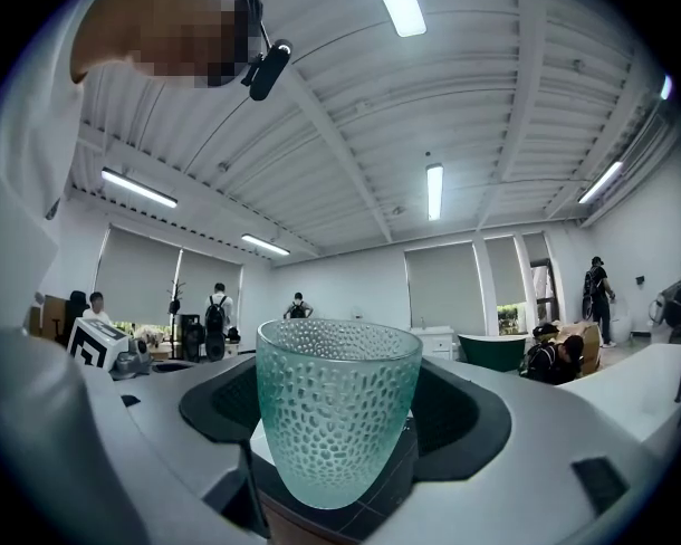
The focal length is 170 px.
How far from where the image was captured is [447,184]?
2083 millimetres

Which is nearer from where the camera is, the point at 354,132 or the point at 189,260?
the point at 354,132

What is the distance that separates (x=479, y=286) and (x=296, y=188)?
12.648 ft

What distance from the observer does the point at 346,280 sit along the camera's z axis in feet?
13.616

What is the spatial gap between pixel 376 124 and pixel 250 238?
2.664 meters

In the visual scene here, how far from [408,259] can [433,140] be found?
2575mm

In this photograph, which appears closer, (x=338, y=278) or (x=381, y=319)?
(x=381, y=319)

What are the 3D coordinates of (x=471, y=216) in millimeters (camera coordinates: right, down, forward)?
(2656, -1146, 2813)

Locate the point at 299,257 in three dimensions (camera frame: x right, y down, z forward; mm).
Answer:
(-1183, -438, 4788)

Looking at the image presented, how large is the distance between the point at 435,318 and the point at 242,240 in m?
4.764

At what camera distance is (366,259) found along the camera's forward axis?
405.6cm

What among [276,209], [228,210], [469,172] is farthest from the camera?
[276,209]

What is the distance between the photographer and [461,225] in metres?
2.991

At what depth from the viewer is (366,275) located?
3970 mm

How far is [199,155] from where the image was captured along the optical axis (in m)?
1.394

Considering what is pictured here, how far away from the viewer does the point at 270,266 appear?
17.216ft

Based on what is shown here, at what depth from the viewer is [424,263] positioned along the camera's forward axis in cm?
349.3
